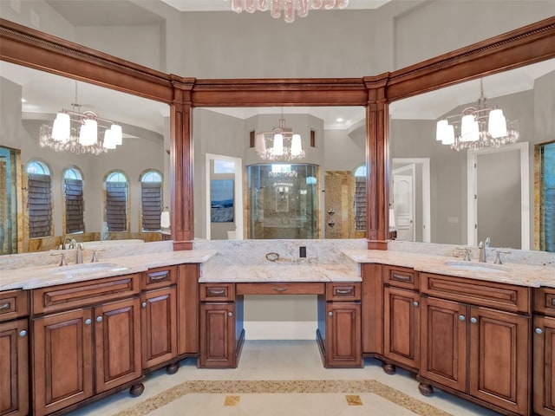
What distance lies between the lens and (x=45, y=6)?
252cm

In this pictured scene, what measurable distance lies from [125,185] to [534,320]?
3.31 m

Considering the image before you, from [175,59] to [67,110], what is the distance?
1180 millimetres

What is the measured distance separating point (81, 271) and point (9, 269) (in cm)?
54

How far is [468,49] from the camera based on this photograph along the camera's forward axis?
100 inches

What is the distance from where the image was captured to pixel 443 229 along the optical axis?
282cm

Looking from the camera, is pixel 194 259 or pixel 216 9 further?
pixel 216 9

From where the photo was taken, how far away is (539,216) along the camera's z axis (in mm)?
2320

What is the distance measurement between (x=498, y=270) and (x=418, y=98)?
1.74 meters

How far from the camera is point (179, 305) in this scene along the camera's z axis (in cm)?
254

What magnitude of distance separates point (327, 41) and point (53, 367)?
11.9 feet

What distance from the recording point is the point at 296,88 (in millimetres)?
3129

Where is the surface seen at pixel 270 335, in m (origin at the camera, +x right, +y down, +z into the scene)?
(-0.07, 1.37, 3.17)

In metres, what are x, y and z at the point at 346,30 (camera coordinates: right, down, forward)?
(0.74, -1.89, 3.17)

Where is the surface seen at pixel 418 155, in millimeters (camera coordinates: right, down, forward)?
(1419, -528, 2990)

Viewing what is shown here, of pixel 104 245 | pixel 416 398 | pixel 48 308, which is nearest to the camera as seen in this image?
pixel 48 308

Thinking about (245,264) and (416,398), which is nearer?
(416,398)

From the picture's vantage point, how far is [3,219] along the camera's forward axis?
2.21 metres

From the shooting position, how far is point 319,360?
273cm

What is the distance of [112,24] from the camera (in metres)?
2.88

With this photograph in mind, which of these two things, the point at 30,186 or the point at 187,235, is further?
the point at 187,235

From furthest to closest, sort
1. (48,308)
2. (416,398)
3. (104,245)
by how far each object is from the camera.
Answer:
(104,245)
(416,398)
(48,308)

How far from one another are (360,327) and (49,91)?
327 cm
